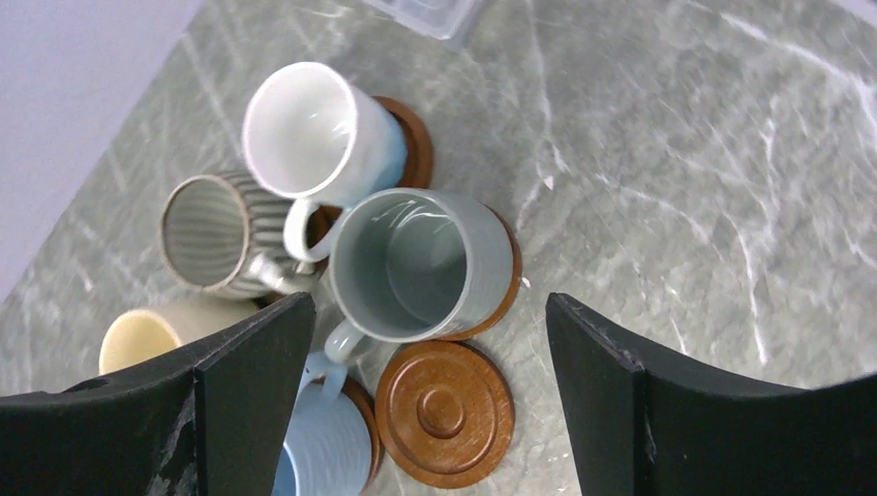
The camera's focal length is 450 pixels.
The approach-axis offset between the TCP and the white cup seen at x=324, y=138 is 205 mm.
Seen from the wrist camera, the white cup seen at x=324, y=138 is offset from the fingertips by 90 mm left.
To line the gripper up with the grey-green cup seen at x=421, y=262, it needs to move 14 mm left.
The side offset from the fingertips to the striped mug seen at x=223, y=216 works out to 176 mm left.
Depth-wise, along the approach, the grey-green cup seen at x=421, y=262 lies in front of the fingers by 132 mm.
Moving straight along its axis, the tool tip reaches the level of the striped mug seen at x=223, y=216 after 169 mm.
